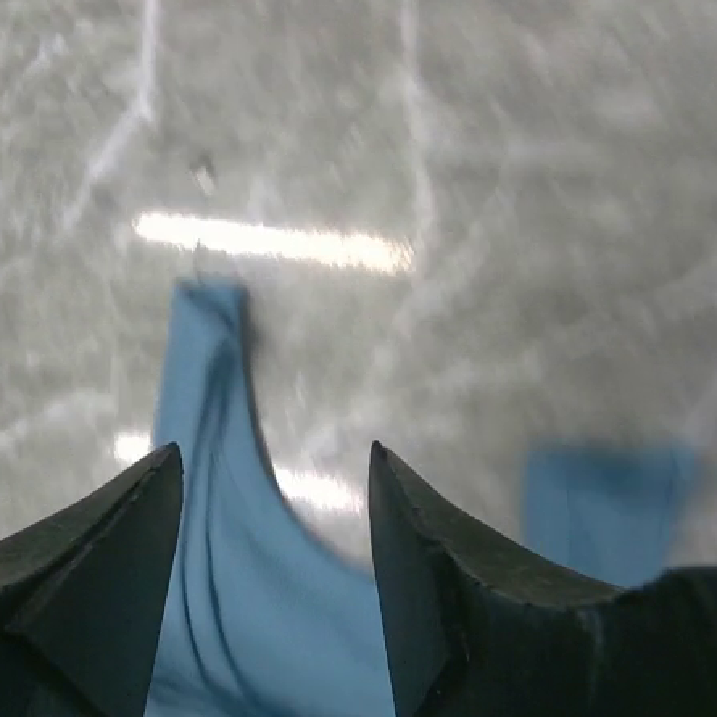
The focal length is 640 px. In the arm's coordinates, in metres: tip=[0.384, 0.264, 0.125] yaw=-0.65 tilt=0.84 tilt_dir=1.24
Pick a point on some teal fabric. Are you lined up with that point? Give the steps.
Teal fabric: at (269, 672)
Where the gripper would land if it went straight down: (376, 406)
Error right in the image ≈ -0.046 m
Error up in the image ≈ -0.121 m
Image right, in the arm's axes = (cos(yaw), sin(yaw)) = (cos(-0.65), sin(-0.65)) = (0.796, -0.605)
Image up, in the arm's axes = (-sin(yaw), cos(yaw)) = (0.605, 0.796)
Move = error right · image right + error up · image up = -0.046 · (0.796, -0.605) + (-0.121) · (0.605, 0.796) = (-0.110, -0.068) m
Target = tip + move = (0.384, 0.264) + (-0.110, -0.068) = (0.274, 0.196) m
Distance to move = √((-0.110)² + (-0.068)²) = 0.129 m
Lined up (within 0.02 m)? 0.129 ≥ 0.02, so no
